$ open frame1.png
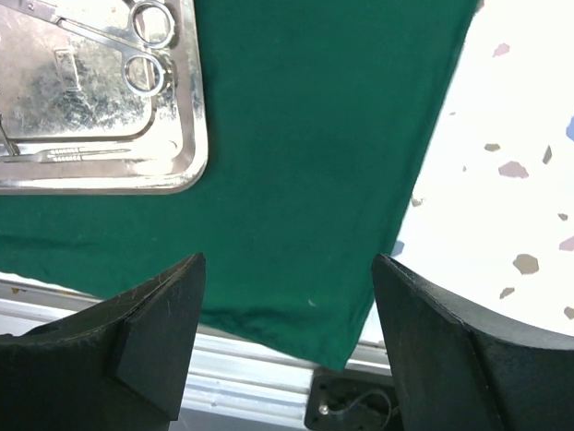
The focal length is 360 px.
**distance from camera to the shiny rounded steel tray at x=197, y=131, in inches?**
about 10 inches

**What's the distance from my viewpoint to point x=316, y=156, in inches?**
about 10 inches

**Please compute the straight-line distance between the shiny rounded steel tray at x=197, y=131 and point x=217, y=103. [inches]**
about 1 inch

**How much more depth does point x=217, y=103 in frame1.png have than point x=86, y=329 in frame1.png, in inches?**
about 7 inches

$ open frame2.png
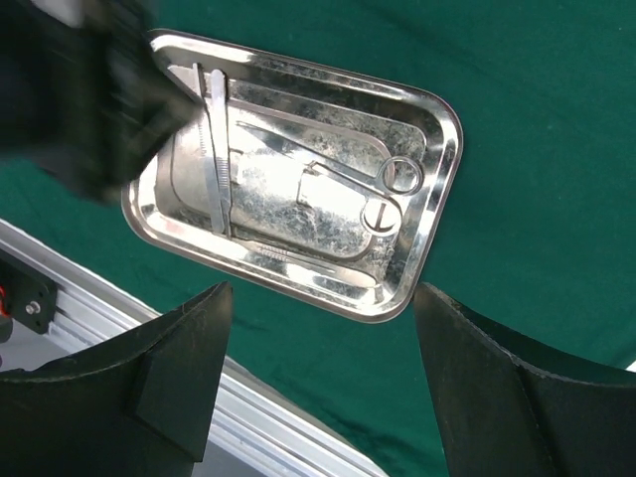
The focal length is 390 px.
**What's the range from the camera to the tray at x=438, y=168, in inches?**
about 10 inches

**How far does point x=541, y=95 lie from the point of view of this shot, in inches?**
about 9 inches

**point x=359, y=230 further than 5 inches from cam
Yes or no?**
yes

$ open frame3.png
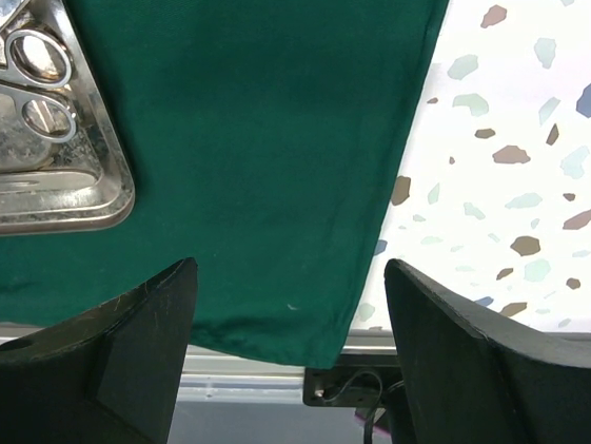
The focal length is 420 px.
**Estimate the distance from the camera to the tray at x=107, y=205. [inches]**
about 9 inches

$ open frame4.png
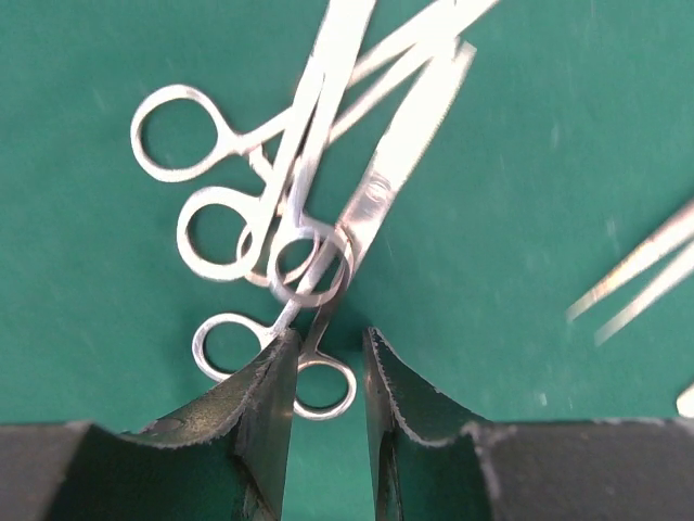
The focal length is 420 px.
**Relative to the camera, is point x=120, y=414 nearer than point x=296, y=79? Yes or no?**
no

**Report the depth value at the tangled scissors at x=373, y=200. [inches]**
about 5 inches

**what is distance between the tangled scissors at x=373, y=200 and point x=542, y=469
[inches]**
about 4 inches

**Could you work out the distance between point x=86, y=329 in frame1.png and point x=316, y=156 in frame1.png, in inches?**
about 8 inches

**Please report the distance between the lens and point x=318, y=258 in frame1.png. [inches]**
about 11 inches

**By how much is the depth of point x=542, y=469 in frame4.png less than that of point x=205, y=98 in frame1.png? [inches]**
8 inches

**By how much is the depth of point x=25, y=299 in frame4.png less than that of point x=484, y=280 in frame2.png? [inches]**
5 inches

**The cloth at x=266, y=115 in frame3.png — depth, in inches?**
about 8 inches

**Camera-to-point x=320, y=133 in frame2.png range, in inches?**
about 10 inches

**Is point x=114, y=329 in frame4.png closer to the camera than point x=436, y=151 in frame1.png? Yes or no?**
yes

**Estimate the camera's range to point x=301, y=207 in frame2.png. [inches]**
about 11 inches

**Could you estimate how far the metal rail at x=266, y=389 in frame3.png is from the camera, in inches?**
about 15 inches

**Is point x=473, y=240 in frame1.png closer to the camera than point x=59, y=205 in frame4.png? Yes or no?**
no

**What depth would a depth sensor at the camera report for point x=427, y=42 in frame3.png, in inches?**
about 7 inches

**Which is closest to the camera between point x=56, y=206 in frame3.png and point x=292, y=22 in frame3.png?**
point x=292, y=22 in frame3.png

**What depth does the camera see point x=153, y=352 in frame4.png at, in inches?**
about 6 inches

